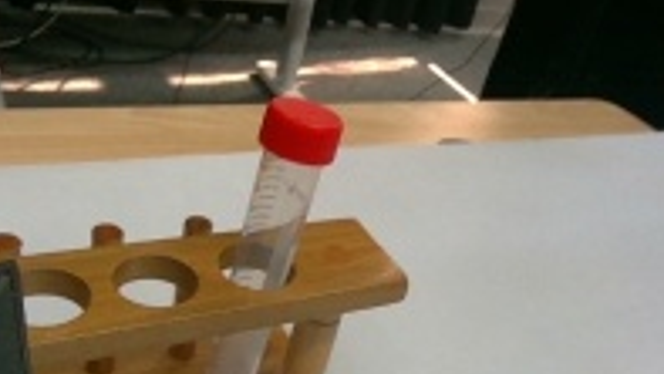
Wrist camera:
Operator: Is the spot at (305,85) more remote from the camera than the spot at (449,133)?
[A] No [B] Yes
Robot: [B]
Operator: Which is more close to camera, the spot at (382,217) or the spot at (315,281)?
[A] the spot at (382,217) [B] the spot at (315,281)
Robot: [B]
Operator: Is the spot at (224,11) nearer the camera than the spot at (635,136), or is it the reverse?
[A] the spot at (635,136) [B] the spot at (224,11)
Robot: [A]
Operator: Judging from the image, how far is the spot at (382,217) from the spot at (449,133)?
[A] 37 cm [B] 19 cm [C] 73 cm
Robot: [B]
